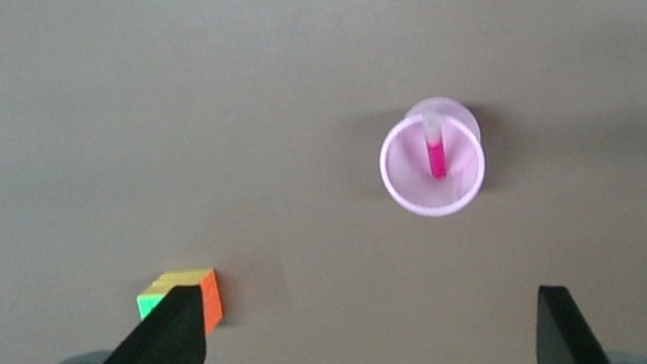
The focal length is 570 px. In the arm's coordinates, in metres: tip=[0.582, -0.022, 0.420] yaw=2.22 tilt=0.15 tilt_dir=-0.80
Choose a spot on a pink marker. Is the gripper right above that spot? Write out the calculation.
Pink marker: at (429, 119)
Where the gripper would land: (456, 125)
Error right in the image ≈ -0.016 m
Error up in the image ≈ 0.018 m
Image right, in the arm's axes = (cos(yaw), sin(yaw)) = (cos(2.22), sin(2.22)) = (-0.605, 0.797)
Image up, in the arm's axes = (-sin(yaw), cos(yaw)) = (-0.797, -0.605)
Move = error right × image right + error up × image up = -0.016 × (-0.605, 0.797) + 0.018 × (-0.797, -0.605) = (-0.005, -0.024) m
Target = tip + move = (0.582, -0.022) + (-0.005, -0.024) = (0.577, -0.046) m
Length of the move = √((-0.005)² + (-0.024)²) = 0.025 m
Lined up (within 0.02 m)? 0.025 ≥ 0.02, so no
